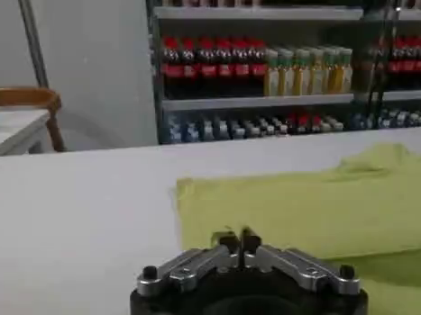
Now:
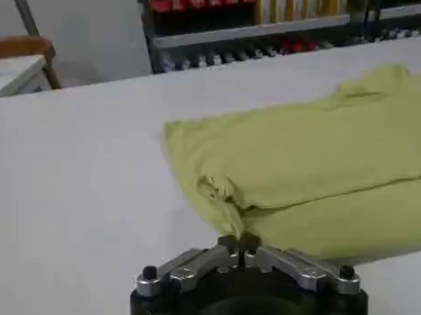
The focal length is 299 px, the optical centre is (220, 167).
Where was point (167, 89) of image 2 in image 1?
[179, 164]
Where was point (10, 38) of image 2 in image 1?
[17, 87]
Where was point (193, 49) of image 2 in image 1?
[199, 113]
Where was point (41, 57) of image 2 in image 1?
[46, 112]
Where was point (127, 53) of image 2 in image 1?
[132, 111]
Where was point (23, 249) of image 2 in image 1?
out of view
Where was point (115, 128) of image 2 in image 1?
[119, 211]
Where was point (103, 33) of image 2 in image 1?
[111, 90]
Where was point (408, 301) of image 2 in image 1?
out of view
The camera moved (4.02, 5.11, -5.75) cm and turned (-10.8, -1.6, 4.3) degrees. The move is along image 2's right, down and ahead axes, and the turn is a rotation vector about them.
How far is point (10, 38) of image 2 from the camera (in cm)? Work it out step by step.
Same point in image 1: (17, 87)
Lens distortion: small
With the camera's turn undone = (17, 87) rotated by (10.8, 1.6, -4.3) degrees = (8, 41)
Shift in y = 41 - 38 = 3 px, too small to triangulate
Estimated depth ~ 143.0 cm
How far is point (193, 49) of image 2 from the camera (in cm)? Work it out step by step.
Same point in image 1: (199, 113)
Lens distortion: small
With the camera's turn undone = (199, 113) rotated by (10.8, 1.6, -4.3) degrees = (200, 54)
Shift in x = 200 - 193 = 7 px, too small to triangulate
Estimated depth ~ 148.5 cm
